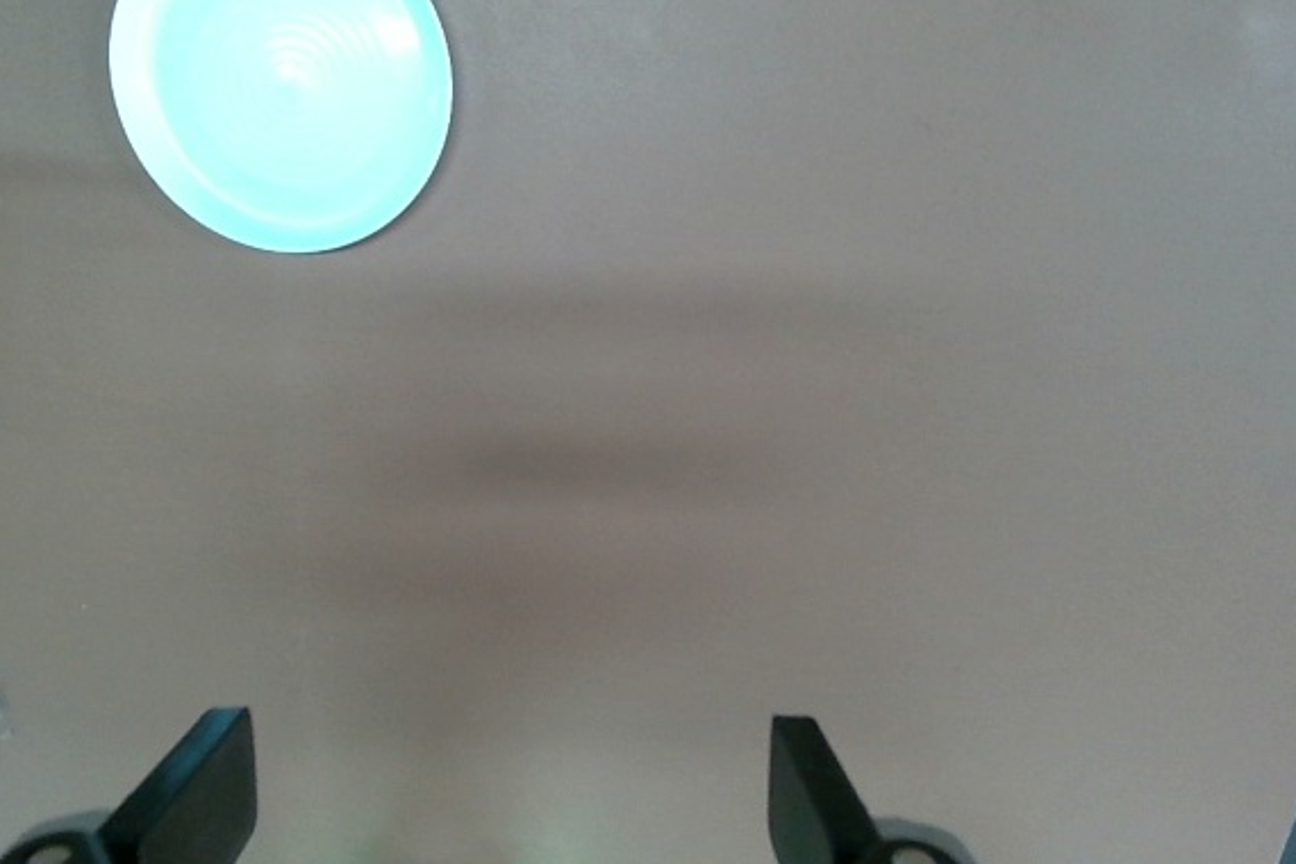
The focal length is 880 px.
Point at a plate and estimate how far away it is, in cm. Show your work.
Location: (278, 44)
Edges: (110, 72), (451, 72)
Size in pixels = 451 - 110 = 341 px
Actual size: about 18.8 cm
Depth = focal length * actual size / size in pixels = 880 * 18.8 / 341 = 48.5 cm
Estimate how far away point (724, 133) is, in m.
0.510
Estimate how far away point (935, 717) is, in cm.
64.1
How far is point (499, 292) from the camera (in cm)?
53.5
